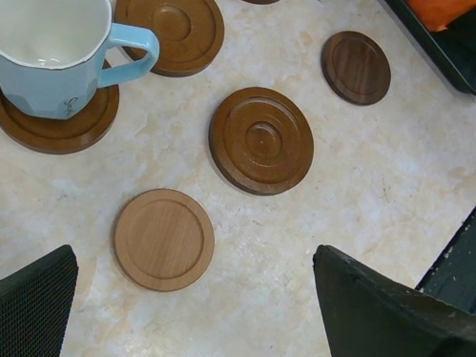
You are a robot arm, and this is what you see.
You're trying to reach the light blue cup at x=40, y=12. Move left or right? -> Left
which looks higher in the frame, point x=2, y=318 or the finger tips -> The finger tips
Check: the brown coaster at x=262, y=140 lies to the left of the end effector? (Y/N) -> N
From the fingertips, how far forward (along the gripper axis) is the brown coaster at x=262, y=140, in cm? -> Approximately 23.1 centimeters
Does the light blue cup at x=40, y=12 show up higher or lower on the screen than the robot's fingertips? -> Higher
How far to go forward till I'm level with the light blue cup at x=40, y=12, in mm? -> Approximately 220 millimeters
